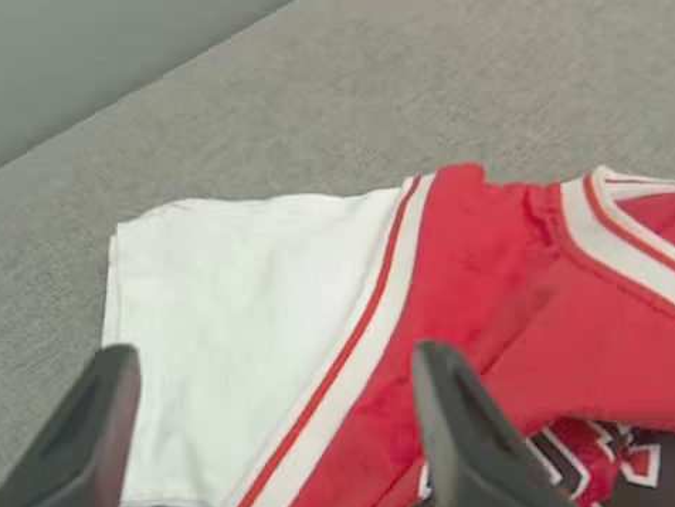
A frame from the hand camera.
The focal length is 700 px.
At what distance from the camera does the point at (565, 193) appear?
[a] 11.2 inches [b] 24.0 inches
a
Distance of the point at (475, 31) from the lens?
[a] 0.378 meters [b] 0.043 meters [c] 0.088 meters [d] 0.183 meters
a
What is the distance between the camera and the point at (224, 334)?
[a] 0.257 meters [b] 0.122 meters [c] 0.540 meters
a
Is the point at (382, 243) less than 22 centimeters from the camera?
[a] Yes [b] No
b
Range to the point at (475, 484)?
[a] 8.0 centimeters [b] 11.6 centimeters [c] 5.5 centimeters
a
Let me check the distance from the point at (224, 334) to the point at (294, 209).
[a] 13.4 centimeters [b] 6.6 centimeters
b
